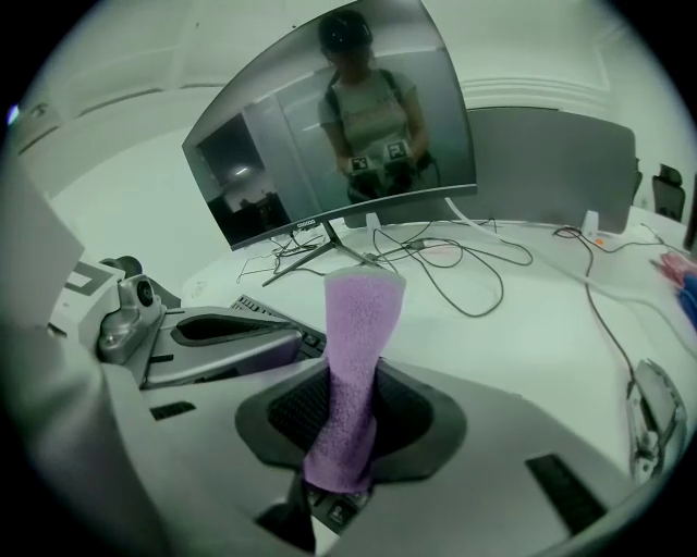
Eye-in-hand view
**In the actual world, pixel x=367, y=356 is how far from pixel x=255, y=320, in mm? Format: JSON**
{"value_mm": 91}

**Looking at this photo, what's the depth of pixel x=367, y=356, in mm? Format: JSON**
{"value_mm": 93}

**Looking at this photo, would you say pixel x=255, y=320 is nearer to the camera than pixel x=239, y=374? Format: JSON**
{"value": false}

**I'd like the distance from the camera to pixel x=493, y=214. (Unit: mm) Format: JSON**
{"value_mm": 291}

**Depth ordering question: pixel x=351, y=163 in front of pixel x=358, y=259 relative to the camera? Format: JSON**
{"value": true}

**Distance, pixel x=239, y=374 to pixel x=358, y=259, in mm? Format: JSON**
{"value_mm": 298}

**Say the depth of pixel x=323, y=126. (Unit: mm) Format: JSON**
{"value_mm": 205}

